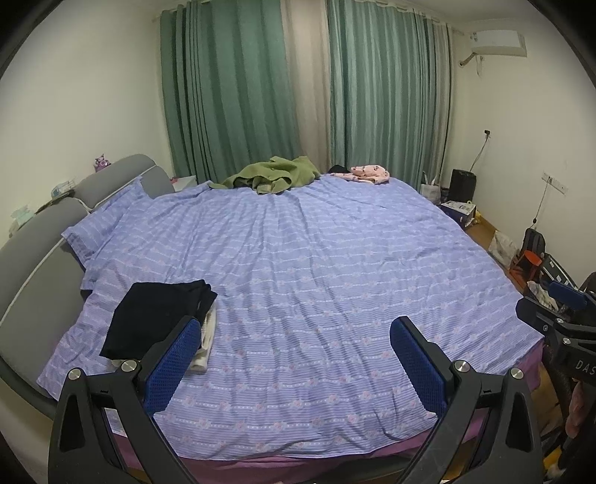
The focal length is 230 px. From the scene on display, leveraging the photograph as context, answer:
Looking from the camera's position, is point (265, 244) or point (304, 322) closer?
point (304, 322)

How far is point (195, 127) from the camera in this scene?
1.897 m

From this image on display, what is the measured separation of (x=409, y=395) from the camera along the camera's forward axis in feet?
1.327

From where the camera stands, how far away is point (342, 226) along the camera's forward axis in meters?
0.989

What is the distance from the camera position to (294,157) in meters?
2.246

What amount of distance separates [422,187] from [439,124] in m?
0.857

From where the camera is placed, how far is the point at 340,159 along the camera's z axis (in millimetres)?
2261

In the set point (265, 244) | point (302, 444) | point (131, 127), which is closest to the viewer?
point (302, 444)

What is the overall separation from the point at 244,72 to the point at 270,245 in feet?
6.340

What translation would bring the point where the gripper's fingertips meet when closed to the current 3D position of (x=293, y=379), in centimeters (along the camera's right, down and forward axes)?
(-0.5, 25.8, 34.5)

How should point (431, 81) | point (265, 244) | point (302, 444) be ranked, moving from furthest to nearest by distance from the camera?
point (431, 81), point (265, 244), point (302, 444)

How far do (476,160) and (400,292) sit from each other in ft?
8.284

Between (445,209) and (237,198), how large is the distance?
7.054 feet

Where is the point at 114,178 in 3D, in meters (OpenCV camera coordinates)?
(-1.091, -0.450, 1.002)

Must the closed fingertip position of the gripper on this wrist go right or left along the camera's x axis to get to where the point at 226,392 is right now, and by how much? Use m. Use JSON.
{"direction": "left", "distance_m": 0.160}

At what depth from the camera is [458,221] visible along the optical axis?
198.1cm

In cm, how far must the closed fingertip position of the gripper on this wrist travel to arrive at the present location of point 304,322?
49.7

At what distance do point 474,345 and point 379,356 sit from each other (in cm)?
30.4

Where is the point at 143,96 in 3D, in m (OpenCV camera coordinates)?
(-1.454, -1.494, 1.444)

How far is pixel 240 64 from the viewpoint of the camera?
162.3 cm

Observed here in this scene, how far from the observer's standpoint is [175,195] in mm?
1174

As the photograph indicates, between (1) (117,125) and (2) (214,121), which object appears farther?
(2) (214,121)

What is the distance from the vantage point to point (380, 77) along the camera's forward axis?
1725mm

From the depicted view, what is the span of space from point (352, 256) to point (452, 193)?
7.576 feet

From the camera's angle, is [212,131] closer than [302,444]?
No

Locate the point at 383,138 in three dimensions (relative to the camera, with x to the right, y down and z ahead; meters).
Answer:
(0.957, -1.252, 2.152)

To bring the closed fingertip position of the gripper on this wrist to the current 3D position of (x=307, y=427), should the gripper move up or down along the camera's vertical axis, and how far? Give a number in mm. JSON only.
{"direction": "down", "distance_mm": 331}
